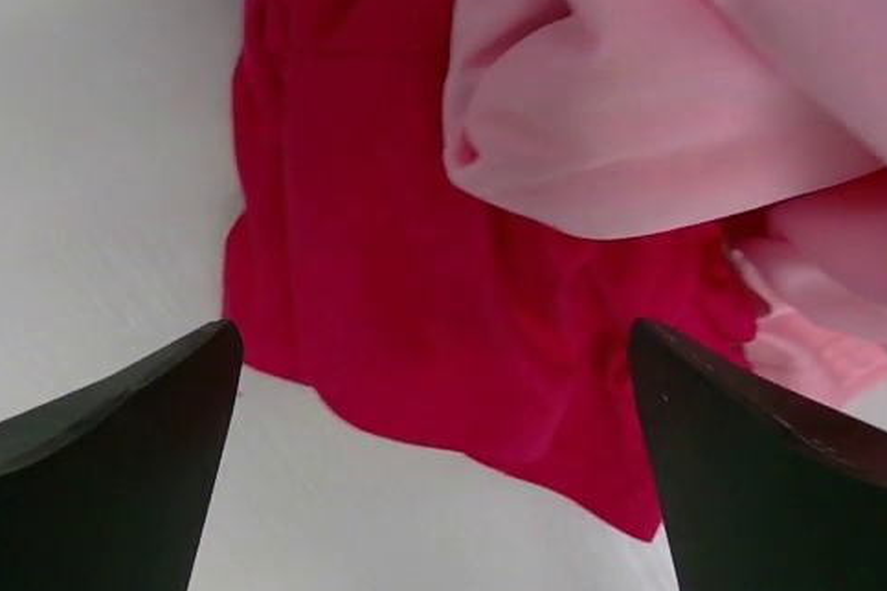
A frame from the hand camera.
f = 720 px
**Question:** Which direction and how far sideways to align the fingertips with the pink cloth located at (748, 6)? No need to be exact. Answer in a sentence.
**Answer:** The lateral offset of the pink cloth located at (748, 6) from the gripper fingertips is 6 centimeters to the right.

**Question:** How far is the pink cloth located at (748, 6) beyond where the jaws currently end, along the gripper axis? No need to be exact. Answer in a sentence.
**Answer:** For the fingertips to be even with the pink cloth located at (748, 6), the arm must advance 4 centimeters.

